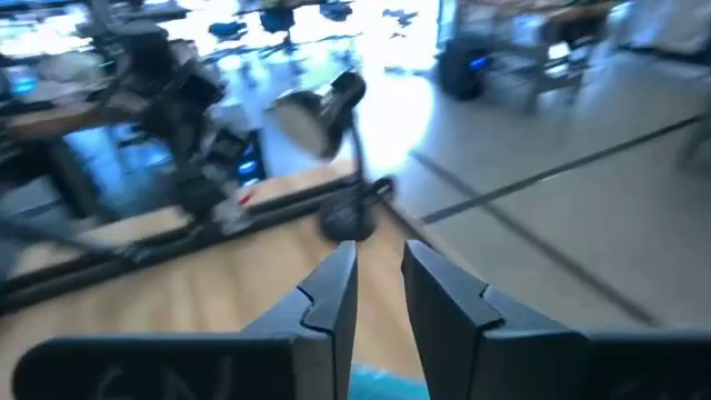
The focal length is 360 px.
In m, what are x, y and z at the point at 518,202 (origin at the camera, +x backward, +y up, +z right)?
(-2.193, -0.012, 1.004)

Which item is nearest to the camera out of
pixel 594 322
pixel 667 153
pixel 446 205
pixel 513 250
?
pixel 594 322

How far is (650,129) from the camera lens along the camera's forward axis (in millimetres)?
2926

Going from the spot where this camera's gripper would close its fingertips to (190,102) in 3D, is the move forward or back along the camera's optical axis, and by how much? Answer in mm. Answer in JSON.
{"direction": "forward", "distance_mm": 368}

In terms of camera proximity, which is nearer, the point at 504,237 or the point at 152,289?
the point at 152,289

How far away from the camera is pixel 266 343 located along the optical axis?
34 mm

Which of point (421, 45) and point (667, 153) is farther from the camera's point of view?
point (421, 45)

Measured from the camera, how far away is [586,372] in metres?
0.04

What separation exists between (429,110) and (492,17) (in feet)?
3.52

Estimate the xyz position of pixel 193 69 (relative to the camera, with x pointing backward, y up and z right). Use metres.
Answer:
(-0.470, 0.173, -0.210)

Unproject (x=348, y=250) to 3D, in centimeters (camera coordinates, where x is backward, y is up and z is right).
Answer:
(-9.7, -1.3, -0.2)

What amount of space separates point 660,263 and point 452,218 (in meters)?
1.01

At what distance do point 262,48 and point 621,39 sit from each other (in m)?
3.88

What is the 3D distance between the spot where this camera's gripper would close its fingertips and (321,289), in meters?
0.04

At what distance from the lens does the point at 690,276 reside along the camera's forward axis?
167.6 centimetres

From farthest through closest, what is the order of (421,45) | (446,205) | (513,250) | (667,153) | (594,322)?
(421,45) > (667,153) > (446,205) > (513,250) > (594,322)

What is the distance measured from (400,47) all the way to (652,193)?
3328 mm

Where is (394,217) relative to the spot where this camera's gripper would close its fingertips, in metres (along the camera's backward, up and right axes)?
(-0.677, -0.017, 0.079)

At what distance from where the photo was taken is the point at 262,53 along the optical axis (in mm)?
4119

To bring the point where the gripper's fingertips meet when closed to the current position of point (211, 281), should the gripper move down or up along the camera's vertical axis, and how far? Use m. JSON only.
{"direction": "down", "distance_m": 0.127}

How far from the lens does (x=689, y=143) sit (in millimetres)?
2616

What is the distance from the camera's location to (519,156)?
8.715ft

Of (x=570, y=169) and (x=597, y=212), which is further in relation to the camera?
(x=570, y=169)

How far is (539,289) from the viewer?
165.0cm

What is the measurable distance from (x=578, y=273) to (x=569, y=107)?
2252 millimetres

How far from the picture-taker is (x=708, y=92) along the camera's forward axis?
11.513ft

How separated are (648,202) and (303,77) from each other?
10.724 feet
